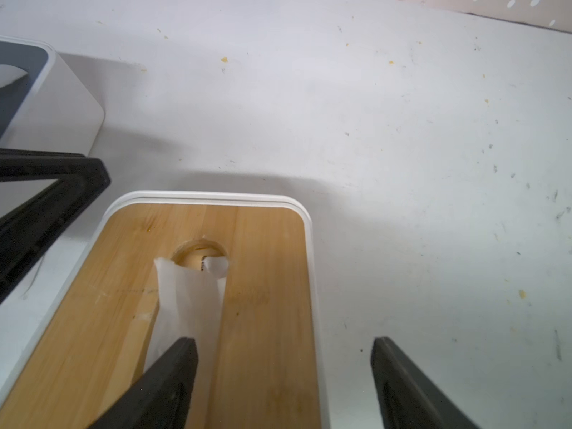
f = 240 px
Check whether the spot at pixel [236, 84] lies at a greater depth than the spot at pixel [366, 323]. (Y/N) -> Y
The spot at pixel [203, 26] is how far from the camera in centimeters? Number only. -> 27.7
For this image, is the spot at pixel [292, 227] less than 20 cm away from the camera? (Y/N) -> Y
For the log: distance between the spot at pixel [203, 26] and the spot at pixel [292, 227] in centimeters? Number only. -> 27.0
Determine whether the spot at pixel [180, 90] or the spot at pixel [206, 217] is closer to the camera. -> spot at pixel [206, 217]
